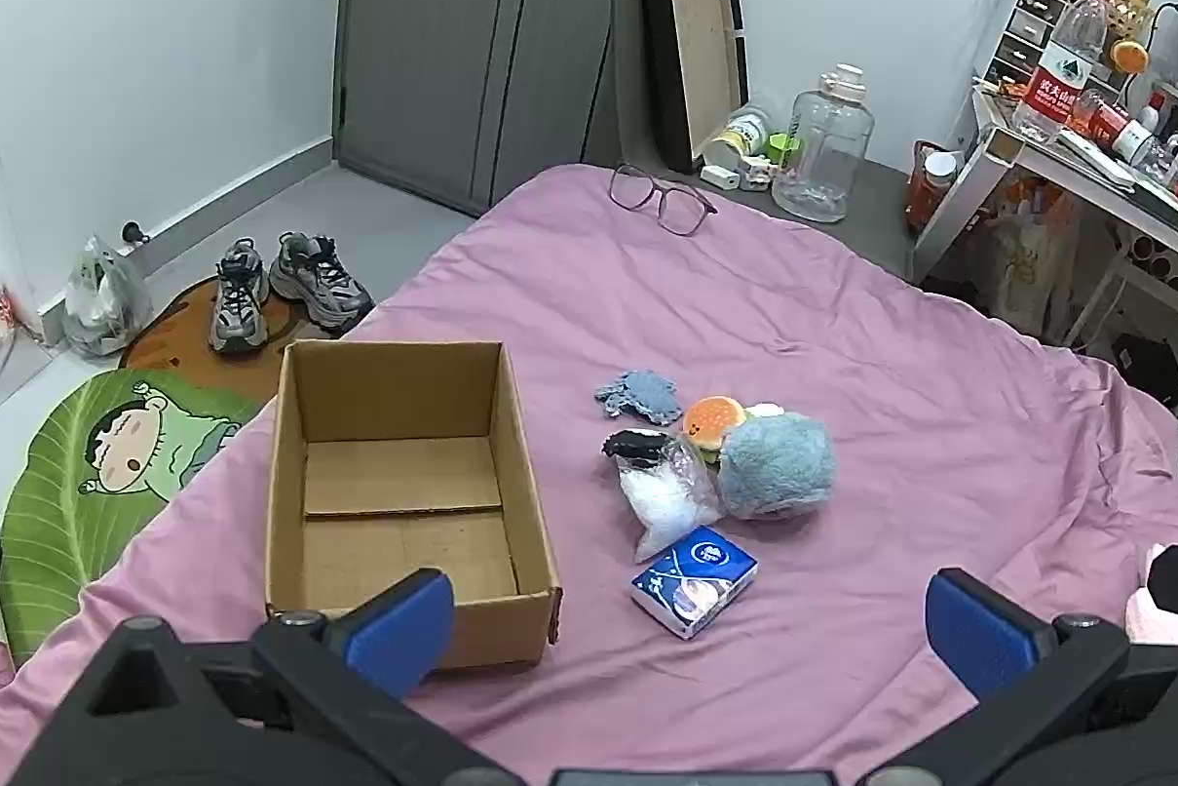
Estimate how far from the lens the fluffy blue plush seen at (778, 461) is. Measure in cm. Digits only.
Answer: 46.9
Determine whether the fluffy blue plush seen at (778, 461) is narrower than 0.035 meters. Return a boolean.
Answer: False
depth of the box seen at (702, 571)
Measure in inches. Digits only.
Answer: 17.8
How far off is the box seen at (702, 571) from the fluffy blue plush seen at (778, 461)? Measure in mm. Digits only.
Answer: 86
